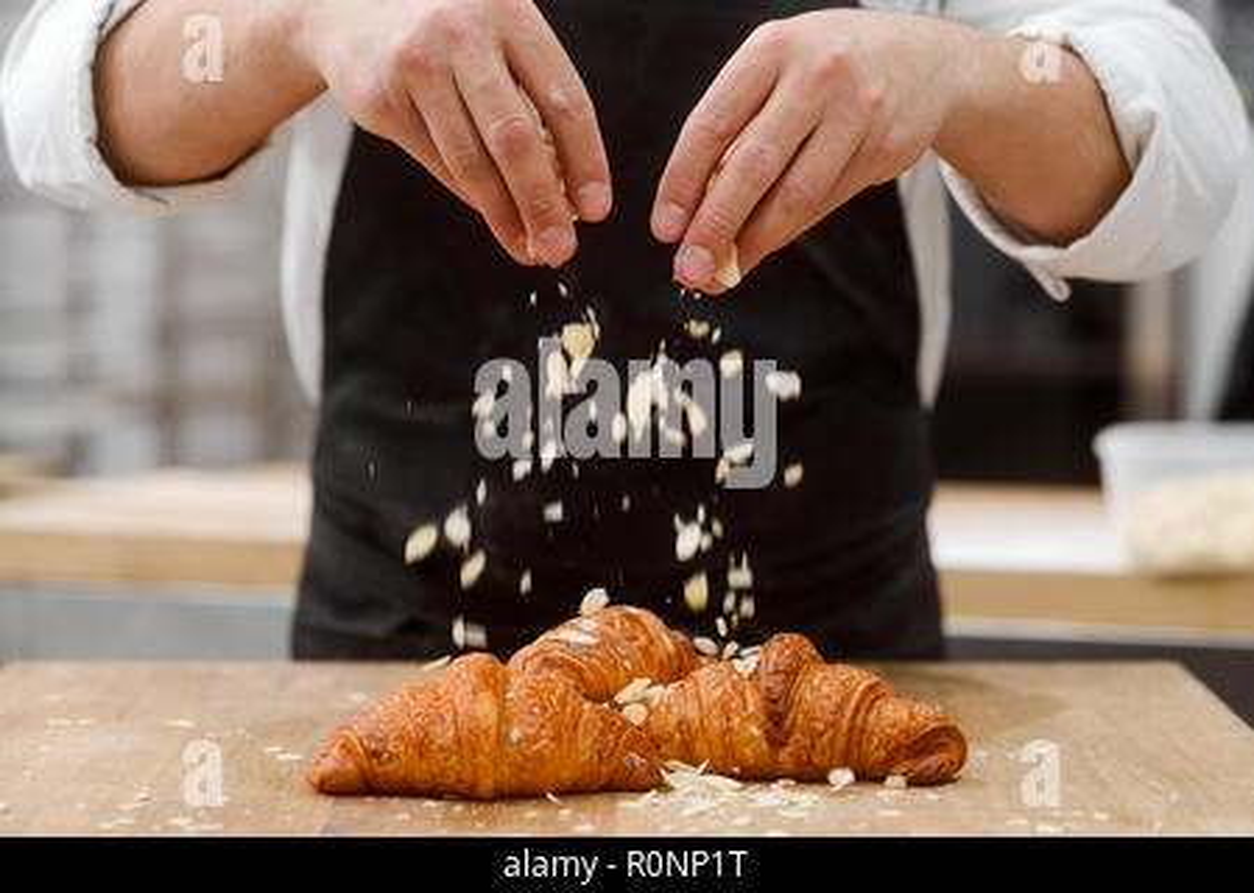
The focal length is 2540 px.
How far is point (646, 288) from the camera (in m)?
1.275
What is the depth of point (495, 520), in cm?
128.1
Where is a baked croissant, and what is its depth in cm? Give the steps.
Pixel: (487, 740)
Edges: (328, 743), (646, 738)
Size in pixels = sqrt((646 - 328)**2 + (743 - 738)**2) = 318 px
True size ~ 13.5 cm
Depth = focal length * true size / size in pixels = 2540 * 13.5 / 318 = 107.8 cm
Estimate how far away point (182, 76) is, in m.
1.208
